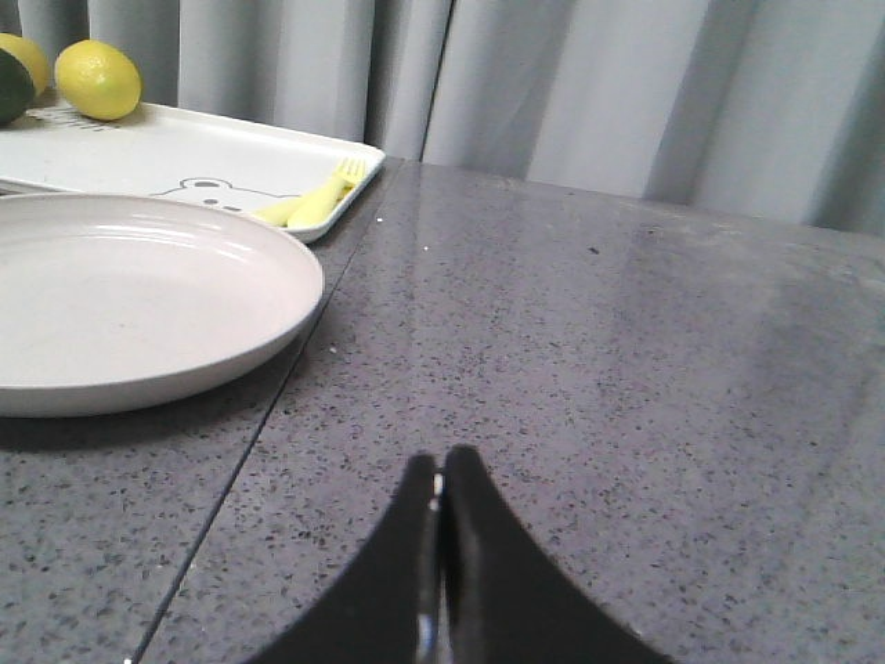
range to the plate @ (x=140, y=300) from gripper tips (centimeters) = 25.6
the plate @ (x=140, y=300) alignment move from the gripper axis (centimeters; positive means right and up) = -14.3, -3.5
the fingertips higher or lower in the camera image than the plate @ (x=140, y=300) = lower
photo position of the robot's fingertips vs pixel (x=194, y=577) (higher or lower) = higher
